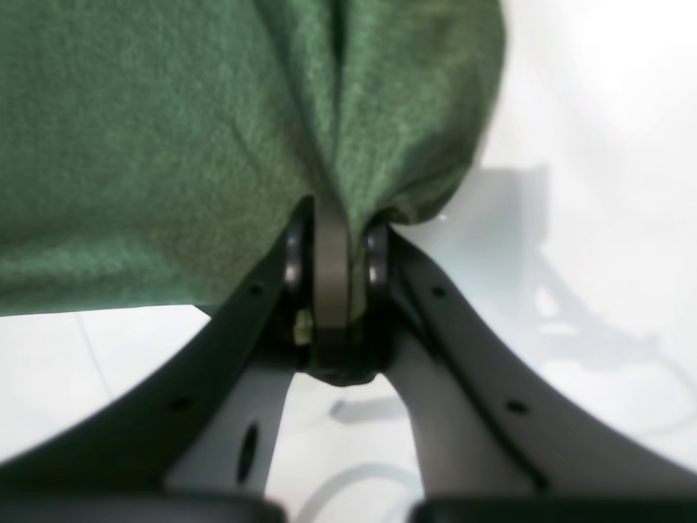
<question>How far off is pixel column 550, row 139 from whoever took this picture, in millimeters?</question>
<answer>Estimated at 158 mm.</answer>
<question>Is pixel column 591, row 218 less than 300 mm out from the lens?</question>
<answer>yes</answer>
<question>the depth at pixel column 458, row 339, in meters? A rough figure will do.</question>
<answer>Around 0.07 m.</answer>
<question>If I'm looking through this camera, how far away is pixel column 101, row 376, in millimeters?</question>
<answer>Around 223 mm.</answer>
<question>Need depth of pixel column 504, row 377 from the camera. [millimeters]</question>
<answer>Its depth is about 64 mm.</answer>
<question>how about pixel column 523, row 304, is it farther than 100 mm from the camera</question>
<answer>yes</answer>
